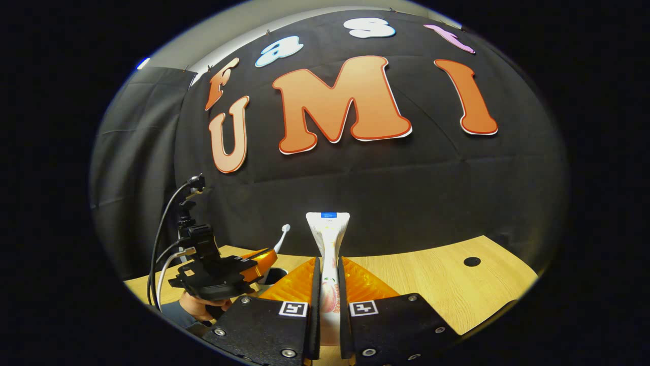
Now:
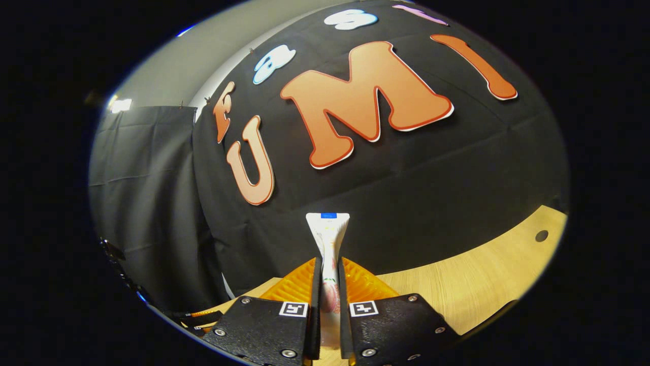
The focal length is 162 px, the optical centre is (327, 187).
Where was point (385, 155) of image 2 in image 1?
[340, 156]
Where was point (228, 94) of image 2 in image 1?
[230, 69]
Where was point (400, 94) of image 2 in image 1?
[369, 109]
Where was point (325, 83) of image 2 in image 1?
[312, 84]
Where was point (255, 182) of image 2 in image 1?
[228, 152]
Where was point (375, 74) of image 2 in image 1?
[356, 86]
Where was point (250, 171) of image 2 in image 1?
[227, 142]
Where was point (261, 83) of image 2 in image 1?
[261, 67]
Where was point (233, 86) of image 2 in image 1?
[237, 62]
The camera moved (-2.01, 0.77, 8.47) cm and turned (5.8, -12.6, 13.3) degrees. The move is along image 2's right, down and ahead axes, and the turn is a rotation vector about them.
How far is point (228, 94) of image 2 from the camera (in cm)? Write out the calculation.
Same point in image 1: (230, 69)
Lens distortion: too large to triangulate
Depth ≈ 57.0 cm
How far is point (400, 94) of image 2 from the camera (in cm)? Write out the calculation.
Same point in image 1: (369, 109)
Lens distortion: too large to triangulate
Depth ≈ 25.8 cm
